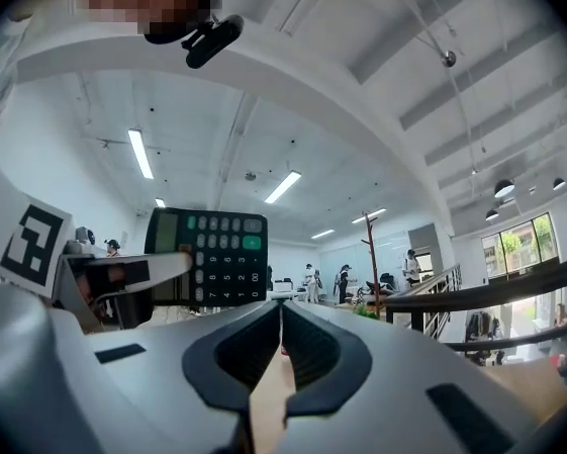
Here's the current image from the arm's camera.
1. Looking at this photo, what's the depth of the spot at pixel column 365, row 194?
Around 15.7 ft
2. Next, the distance between the spot at pixel column 331, row 182 and the spot at pixel column 365, row 194.
Around 4.9 ft
3. Judging from the image, how far is the spot at pixel column 410, row 244 from the spot at pixel column 136, row 221?
Around 32.5 ft
4. Give me the range from the camera to the spot at pixel column 331, row 182.
Around 13.9 ft
5. The spot at pixel column 136, row 221 — depth?
Around 14.9 ft
6. Tell me by how much the spot at pixel column 290, row 151 is farther from the camera than the spot at pixel column 288, row 180.
Around 1.4 ft
7. Say how far the spot at pixel column 299, row 249 is from the spot at pixel column 288, row 180.
Around 15.7 ft
8. Which is further into the scene, the spot at pixel column 299, row 249 or the spot at pixel column 410, row 244?
The spot at pixel column 299, row 249
